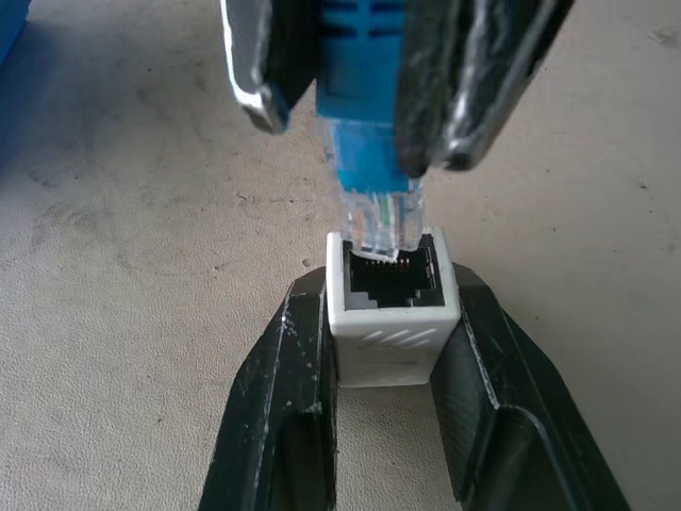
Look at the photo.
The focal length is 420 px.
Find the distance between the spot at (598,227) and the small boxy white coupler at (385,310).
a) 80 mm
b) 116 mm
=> a) 80 mm
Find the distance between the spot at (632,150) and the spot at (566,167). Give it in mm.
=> 24 mm.
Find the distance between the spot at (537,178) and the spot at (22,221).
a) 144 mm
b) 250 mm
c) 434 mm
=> a) 144 mm
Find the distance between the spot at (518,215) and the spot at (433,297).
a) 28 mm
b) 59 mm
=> b) 59 mm
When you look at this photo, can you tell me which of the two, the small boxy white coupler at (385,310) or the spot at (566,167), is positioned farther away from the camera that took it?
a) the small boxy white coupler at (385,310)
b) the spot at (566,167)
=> b) the spot at (566,167)
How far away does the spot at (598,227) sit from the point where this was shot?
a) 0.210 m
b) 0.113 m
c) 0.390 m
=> b) 0.113 m
